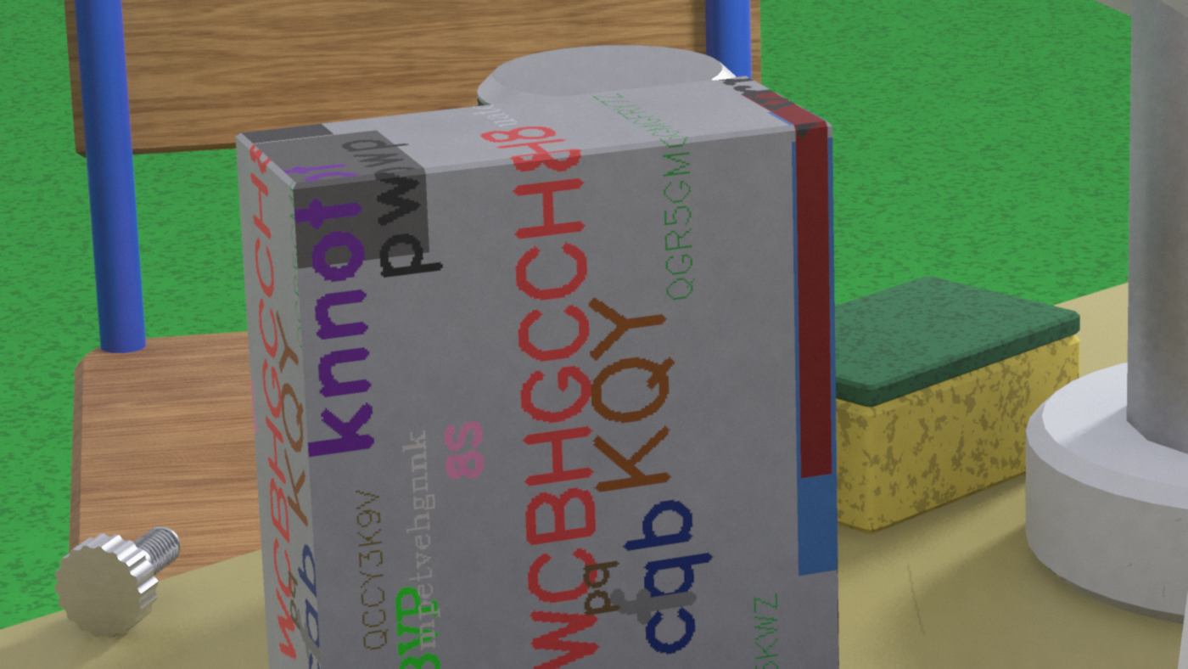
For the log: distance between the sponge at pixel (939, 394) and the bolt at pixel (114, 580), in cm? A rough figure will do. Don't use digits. twenty-two centimetres
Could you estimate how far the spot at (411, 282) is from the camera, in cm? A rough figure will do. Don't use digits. fifty-nine centimetres
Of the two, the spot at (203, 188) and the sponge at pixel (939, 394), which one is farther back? the spot at (203, 188)
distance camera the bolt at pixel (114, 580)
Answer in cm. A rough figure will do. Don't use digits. eighty-seven centimetres
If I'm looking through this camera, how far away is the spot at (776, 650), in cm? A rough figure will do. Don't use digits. sixty-three centimetres
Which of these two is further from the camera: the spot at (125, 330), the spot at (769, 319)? the spot at (125, 330)
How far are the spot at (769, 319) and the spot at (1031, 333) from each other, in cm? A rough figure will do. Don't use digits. thirty-six centimetres
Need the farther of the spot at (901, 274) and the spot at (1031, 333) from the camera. the spot at (901, 274)
